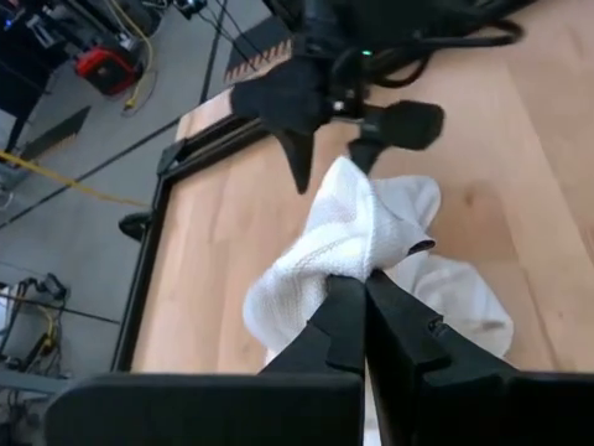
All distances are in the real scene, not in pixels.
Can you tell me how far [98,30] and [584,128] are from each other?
14.260 ft

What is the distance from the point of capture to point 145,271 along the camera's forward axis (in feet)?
2.031

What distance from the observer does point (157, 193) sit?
694 millimetres

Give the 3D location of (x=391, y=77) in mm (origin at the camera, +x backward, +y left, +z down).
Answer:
(-506, -121, -186)

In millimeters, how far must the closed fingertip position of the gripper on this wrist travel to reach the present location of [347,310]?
30

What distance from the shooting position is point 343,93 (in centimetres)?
30.2

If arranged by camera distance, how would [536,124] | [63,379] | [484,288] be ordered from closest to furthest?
[484,288]
[536,124]
[63,379]

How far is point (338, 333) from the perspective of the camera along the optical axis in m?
0.070

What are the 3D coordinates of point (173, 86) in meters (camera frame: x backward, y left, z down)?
(-3.189, 0.954, -1.064)

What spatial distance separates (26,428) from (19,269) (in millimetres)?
1491

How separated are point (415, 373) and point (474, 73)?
45.3 centimetres

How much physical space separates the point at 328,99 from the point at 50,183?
4.182 meters

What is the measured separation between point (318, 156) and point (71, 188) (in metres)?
3.500

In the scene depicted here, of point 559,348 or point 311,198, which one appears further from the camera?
point 311,198

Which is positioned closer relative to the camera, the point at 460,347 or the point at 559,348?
the point at 460,347

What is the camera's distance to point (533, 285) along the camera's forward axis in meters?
0.296

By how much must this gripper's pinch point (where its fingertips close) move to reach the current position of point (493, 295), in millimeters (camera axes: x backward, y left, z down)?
(-194, -136, 37)

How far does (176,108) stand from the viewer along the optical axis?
9.768 feet

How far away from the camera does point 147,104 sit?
3329mm

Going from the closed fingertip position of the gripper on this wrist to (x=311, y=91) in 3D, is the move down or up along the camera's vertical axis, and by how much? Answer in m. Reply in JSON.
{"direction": "up", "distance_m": 0.110}

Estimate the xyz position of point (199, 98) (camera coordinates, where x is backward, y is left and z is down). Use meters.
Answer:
(-2.835, 0.670, -0.863)

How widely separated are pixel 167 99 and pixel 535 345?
3253mm

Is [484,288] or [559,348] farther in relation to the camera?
[484,288]

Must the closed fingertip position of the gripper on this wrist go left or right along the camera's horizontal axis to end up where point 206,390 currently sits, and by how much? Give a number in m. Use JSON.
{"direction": "left", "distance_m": 0.025}

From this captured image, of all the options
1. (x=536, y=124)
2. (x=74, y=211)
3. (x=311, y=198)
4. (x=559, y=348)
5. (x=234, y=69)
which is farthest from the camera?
(x=74, y=211)

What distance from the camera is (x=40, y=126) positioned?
4.647 m

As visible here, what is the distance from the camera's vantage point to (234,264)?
1.700ft
